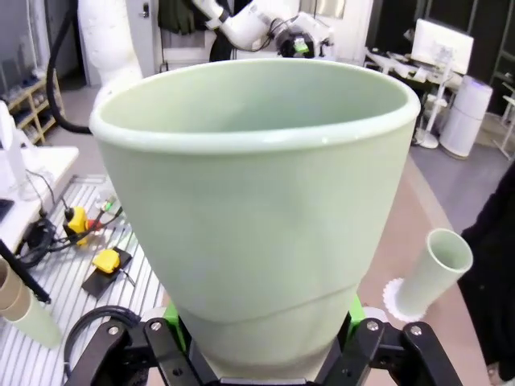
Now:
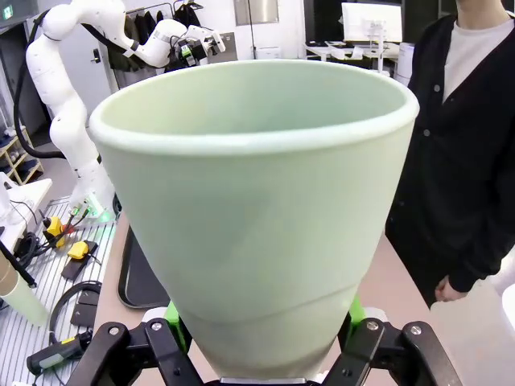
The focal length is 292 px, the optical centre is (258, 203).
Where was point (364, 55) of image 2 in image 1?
[426, 79]
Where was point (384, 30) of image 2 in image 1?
[453, 58]
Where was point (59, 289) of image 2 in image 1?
[78, 306]
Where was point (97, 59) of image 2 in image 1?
[146, 14]
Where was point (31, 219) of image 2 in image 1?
[48, 199]
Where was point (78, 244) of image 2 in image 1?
[107, 252]
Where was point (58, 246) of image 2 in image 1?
[79, 244]
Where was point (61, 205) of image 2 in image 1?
[86, 186]
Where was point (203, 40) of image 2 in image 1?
[316, 37]
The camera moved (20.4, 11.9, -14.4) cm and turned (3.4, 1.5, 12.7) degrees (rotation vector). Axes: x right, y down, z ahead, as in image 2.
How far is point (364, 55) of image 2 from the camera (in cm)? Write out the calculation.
In image 1: (426, 79)
Lens distortion: too large to triangulate
Depth by eye ≈ 262.3 cm
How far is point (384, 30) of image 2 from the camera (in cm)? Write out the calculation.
In image 1: (453, 58)
Lens distortion: too large to triangulate
Depth by eye ≈ 244.8 cm
